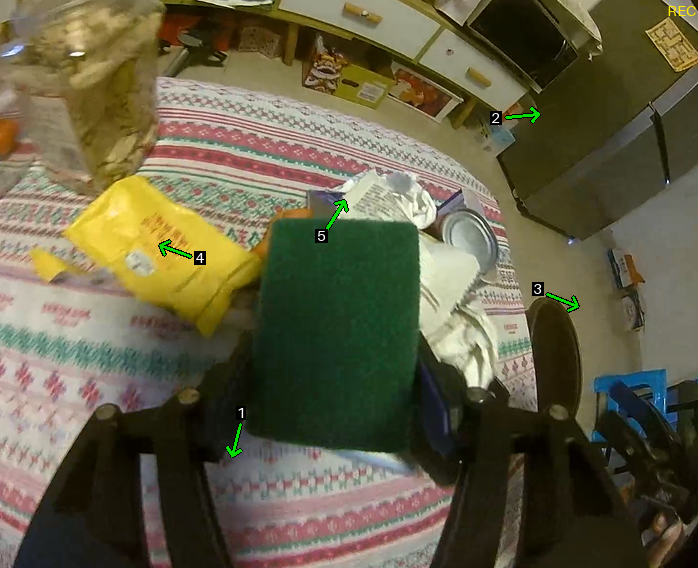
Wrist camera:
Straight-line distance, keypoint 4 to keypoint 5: 11.4cm.
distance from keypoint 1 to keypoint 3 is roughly 162.9cm
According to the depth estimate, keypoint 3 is 119.7cm from the camera.
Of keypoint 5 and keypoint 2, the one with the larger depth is keypoint 2.
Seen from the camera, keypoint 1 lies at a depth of 15.0cm.
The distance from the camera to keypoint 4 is 15.2cm.
